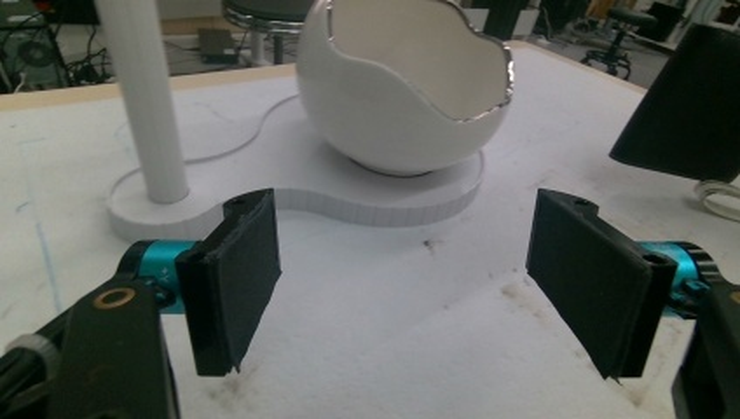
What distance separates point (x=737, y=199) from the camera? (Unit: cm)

32 centimeters

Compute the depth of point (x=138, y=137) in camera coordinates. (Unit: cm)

18 centimeters

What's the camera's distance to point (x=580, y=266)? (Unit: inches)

3 inches

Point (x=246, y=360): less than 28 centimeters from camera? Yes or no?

Yes

